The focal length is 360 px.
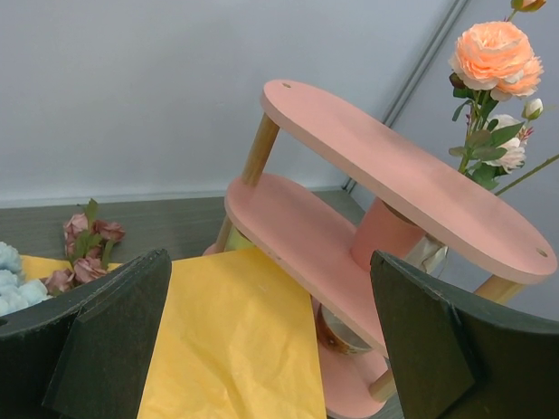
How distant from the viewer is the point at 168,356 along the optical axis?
0.507m

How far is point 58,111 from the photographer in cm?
57.6

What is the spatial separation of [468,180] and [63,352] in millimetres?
496

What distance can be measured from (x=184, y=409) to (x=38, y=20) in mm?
566

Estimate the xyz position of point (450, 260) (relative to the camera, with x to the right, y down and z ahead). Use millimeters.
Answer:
(434, 128, 894)

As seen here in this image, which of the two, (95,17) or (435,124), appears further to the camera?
(435,124)

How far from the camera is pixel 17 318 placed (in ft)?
0.255

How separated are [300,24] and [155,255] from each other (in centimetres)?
67.8

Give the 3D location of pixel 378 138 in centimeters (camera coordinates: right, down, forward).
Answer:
(12.9, -9.3, 46.2)

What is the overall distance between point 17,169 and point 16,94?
5.46 inches

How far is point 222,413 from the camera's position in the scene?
0.474m

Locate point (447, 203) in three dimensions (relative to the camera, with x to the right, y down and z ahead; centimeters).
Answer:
(18.1, -0.7, 38.1)

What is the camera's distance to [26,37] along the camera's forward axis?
0.494m

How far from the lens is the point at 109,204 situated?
696mm

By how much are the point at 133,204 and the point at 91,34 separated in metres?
0.315

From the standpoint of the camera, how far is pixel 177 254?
66.0 centimetres

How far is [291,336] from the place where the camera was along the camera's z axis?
512mm

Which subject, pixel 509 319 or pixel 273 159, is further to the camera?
pixel 273 159

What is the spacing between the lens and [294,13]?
2.193 feet

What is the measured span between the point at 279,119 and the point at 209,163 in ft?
1.408

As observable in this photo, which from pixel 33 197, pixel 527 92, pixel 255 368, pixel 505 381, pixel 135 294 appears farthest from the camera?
pixel 33 197

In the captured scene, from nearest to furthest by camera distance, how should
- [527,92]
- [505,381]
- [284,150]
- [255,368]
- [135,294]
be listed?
1. [505,381]
2. [135,294]
3. [527,92]
4. [255,368]
5. [284,150]

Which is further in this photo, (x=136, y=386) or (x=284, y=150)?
(x=284, y=150)
